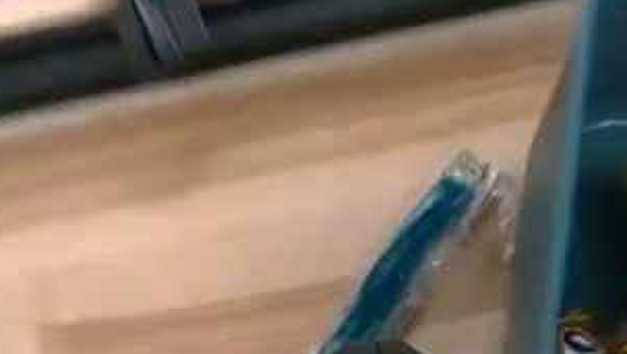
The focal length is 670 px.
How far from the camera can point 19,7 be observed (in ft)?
0.74

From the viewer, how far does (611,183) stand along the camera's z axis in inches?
8.32

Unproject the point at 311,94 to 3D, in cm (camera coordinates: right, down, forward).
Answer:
(-0.1, -2.7, 22.7)

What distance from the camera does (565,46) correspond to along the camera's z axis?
230 millimetres

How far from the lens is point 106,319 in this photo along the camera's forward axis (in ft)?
0.68

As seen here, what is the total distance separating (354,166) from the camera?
0.723 feet

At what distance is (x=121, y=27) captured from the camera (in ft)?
0.69

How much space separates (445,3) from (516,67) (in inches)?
1.25

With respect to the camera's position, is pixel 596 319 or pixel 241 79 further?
pixel 241 79

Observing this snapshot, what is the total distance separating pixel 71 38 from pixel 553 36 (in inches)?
6.21

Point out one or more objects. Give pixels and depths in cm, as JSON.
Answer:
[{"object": "thin blue-green stick candy", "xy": [404, 261], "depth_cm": 21.1}]

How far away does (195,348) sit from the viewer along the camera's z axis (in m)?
0.20

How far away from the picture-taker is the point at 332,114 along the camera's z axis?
0.23 metres

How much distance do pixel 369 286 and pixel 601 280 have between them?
2.83 inches

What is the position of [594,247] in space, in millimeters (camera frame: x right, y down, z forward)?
(88, 22, 207)
